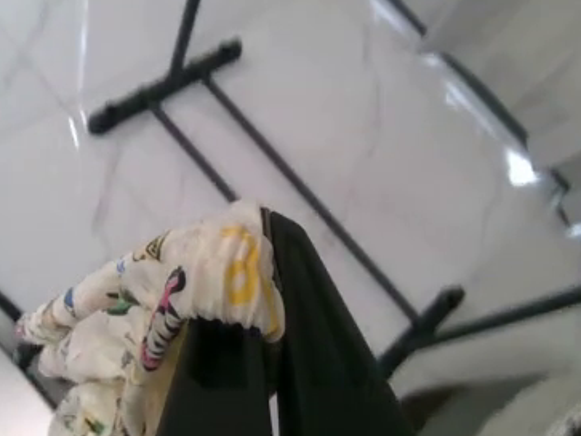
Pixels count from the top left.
Question: How far back from the lens is the spot at (525, 348)? (Unit: m) Reply in plain English.
Answer: Its depth is about 1.19 meters.

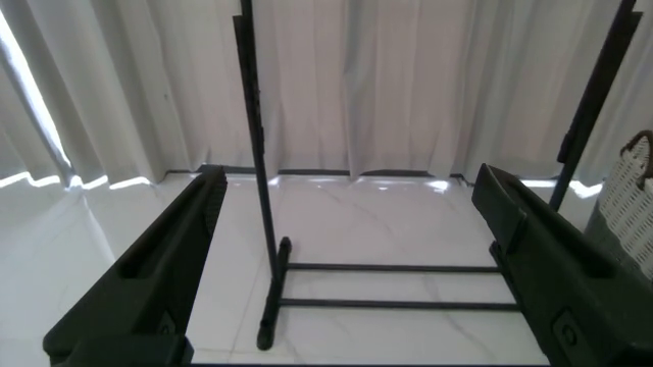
Question: How far back from the lens is the spot at (224, 161)? (Unit: m) Reply in plain English.
Answer: Its depth is about 1.61 meters.

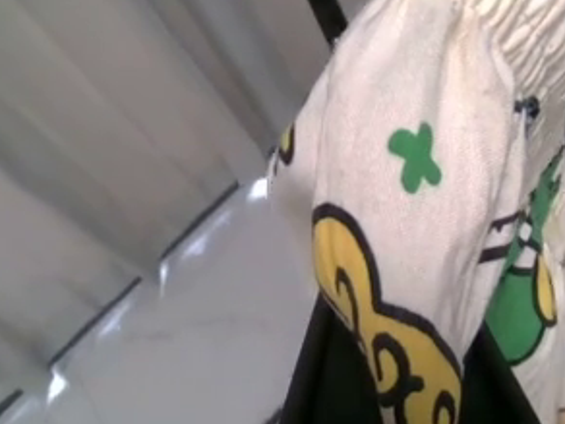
Question: How far back from the lens is the spot at (28, 260)? (Unit: m) Reply in plain English.
Answer: Its depth is about 1.55 meters.

